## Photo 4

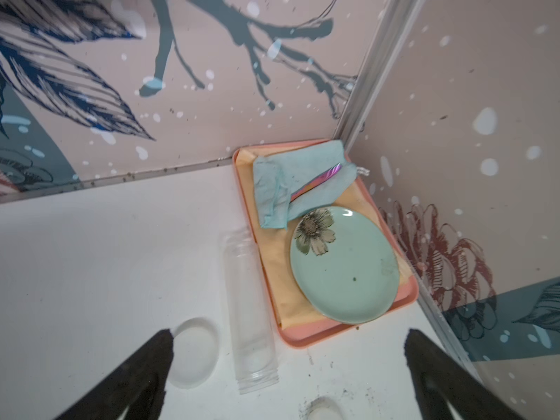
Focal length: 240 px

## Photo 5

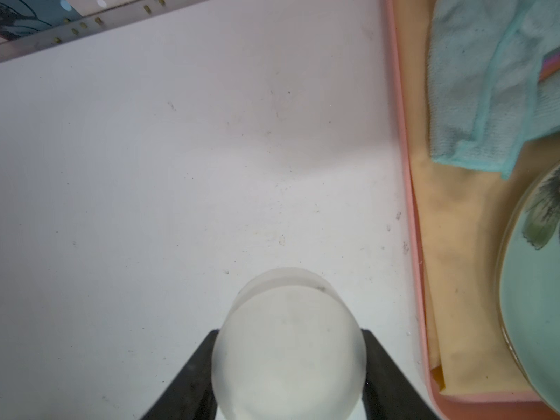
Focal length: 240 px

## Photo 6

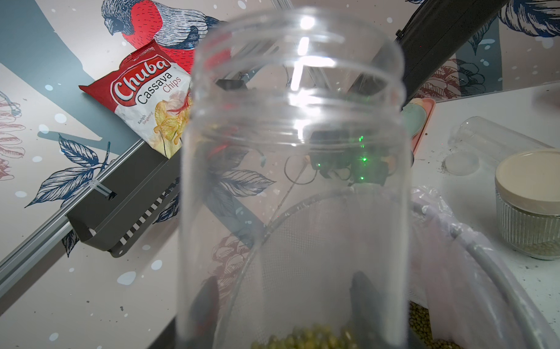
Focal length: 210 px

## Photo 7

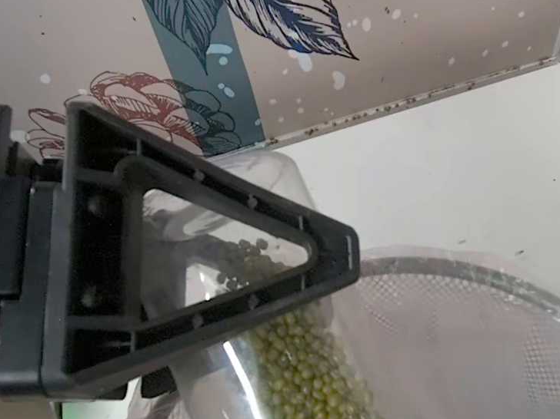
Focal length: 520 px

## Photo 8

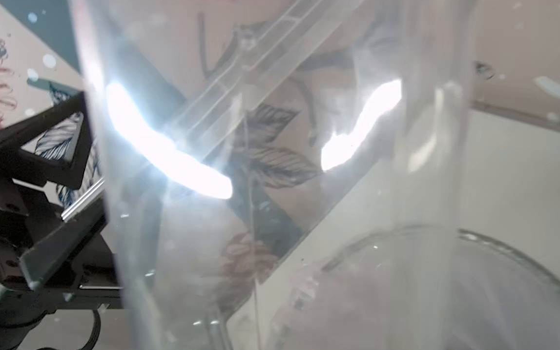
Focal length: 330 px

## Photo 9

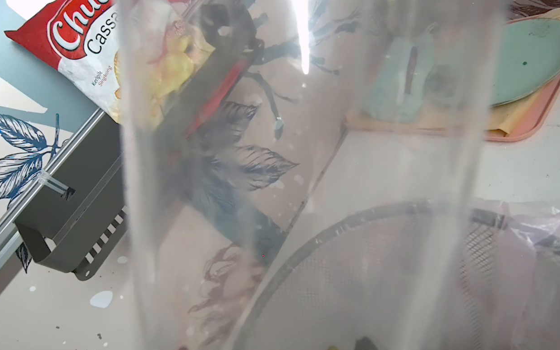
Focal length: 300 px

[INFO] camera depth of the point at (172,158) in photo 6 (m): 0.375
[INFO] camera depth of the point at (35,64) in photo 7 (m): 0.618
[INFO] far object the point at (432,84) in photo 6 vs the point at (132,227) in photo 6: point at (432,84) in photo 6
